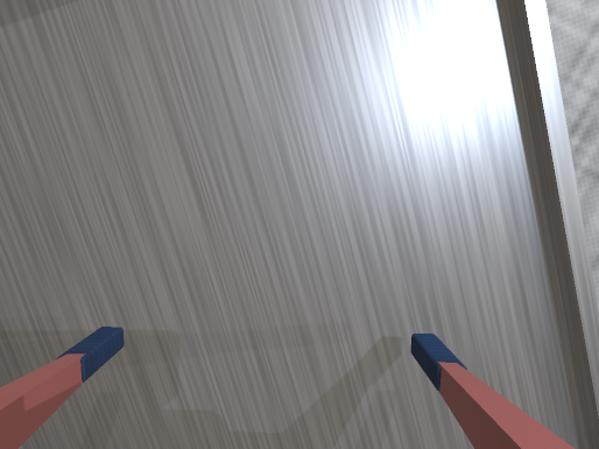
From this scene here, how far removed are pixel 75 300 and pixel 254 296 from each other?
0.242 ft

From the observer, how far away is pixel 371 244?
0.148 meters

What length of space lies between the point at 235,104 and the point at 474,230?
0.332ft

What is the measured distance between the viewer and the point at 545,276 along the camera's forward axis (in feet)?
0.485

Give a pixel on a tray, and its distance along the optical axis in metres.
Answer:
[251,219], 0.148 metres

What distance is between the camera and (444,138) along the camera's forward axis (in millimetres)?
144

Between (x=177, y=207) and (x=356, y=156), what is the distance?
0.071 m

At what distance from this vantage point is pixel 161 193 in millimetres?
147

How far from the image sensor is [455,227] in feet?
0.481

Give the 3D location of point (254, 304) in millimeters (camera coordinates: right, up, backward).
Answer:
(-18, -32, -151)

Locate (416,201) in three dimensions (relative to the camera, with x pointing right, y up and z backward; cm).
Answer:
(4.4, 0.9, -14.6)

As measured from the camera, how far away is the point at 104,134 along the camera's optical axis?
145mm

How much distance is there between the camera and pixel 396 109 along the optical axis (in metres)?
0.143

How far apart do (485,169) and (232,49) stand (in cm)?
10.2

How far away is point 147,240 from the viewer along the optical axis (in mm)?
149
